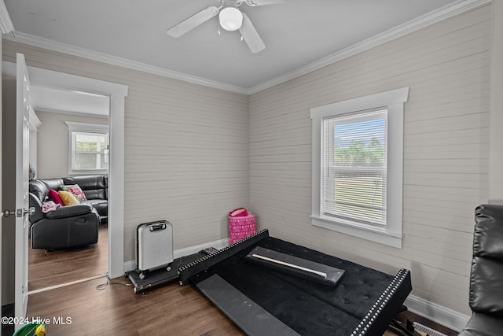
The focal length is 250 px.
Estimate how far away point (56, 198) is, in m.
4.418
